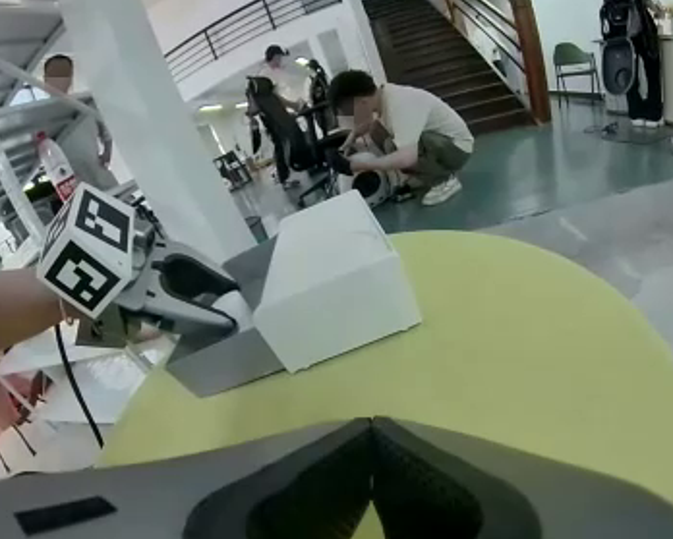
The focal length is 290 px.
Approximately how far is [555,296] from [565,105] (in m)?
4.048

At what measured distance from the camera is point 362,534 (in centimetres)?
14.4

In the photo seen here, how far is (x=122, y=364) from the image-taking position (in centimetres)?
173.1

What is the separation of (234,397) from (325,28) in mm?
7049

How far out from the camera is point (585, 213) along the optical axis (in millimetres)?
985

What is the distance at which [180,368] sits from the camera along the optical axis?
0.286 metres

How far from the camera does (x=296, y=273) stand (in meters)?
0.293

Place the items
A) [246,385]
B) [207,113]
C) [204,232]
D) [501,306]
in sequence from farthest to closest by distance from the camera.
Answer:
[207,113] → [204,232] → [246,385] → [501,306]

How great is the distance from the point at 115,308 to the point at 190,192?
37.24 inches

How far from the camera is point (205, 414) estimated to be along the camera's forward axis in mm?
288

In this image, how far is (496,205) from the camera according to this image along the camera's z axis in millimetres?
1330

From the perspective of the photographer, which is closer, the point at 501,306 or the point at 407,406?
the point at 407,406

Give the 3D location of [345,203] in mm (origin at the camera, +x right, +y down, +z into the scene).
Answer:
(12, -95, 417)

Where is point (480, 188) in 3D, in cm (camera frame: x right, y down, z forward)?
(84.0, -48.7, 155.7)

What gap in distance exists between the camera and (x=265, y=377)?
0.981 ft

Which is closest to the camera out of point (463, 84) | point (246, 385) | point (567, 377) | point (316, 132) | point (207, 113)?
point (567, 377)

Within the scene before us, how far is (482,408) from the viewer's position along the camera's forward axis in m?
0.180

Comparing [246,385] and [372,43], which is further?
[372,43]

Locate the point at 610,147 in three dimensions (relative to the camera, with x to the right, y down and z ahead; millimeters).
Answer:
(1808, -847, 1377)

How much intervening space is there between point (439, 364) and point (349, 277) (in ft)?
0.351

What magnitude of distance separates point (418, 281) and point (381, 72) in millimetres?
2731

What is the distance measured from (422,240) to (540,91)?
301.1 centimetres

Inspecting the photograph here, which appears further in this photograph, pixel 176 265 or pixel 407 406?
pixel 176 265
